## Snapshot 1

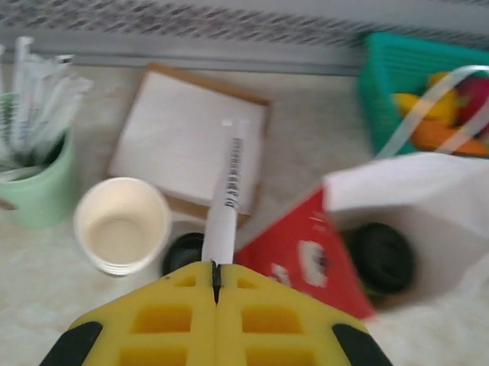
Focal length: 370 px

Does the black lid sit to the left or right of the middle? Right
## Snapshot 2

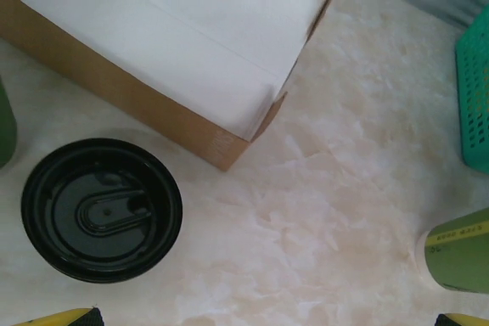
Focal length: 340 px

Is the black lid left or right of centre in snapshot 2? Left
